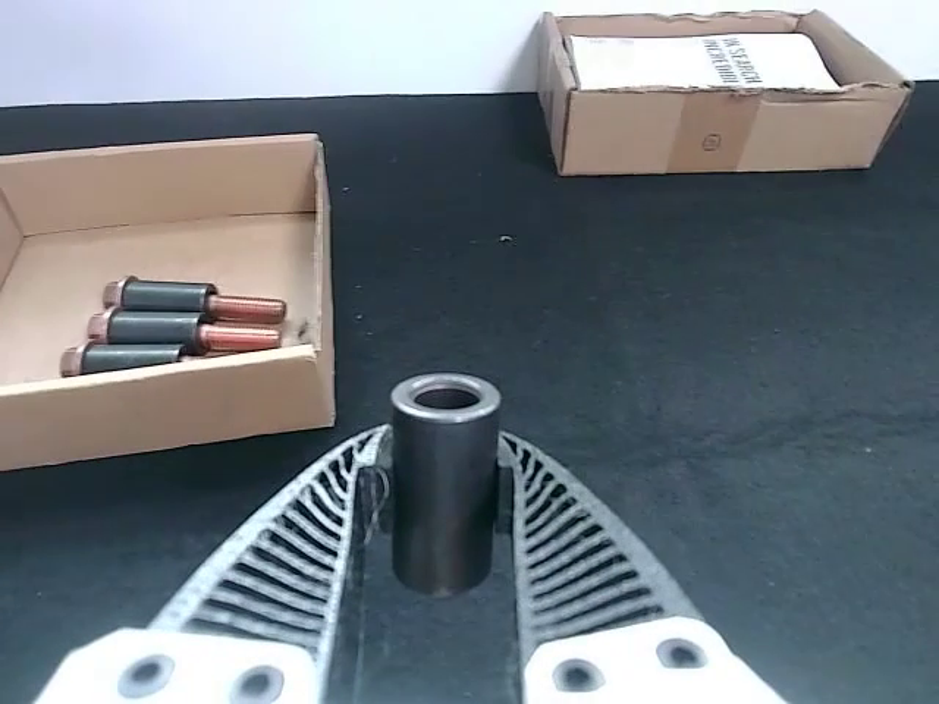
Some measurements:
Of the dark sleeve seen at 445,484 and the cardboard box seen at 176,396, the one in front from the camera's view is the dark sleeve.
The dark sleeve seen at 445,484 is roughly 1.9 centimeters across.
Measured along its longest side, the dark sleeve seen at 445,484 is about 4.1 centimeters.
